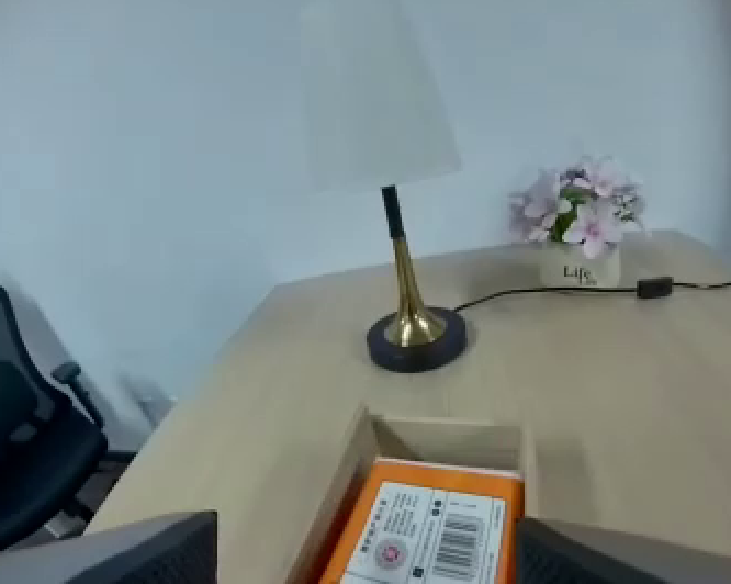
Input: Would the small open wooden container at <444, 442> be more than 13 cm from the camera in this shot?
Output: yes
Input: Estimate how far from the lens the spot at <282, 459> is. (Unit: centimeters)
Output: 29.6 cm
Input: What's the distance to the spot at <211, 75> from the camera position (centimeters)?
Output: 68.0 cm
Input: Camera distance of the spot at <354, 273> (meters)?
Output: 0.768 m
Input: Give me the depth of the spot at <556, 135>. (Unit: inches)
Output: 24.2 in
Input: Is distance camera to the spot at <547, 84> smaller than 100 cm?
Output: yes
